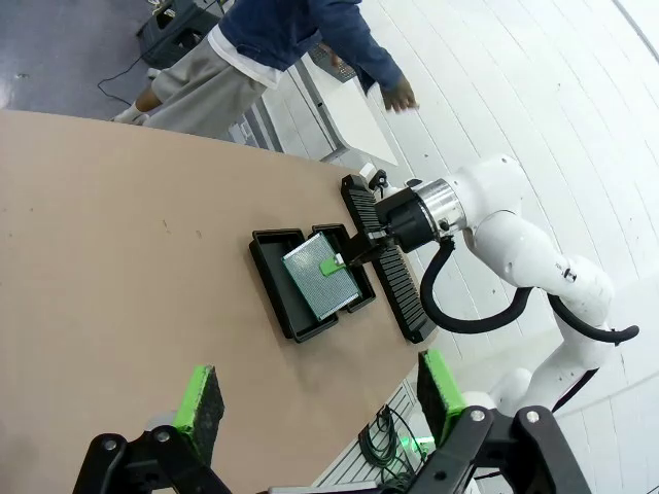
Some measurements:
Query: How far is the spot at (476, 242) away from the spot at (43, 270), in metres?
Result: 0.571 m
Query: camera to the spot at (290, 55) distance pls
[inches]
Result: 42.8 in
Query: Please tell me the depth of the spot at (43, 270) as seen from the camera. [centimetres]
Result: 30.3 cm
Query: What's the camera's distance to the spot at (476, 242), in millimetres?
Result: 541 mm
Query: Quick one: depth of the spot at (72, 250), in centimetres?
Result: 34.1 cm
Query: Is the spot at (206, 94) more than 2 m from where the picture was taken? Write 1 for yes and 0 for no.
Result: 0
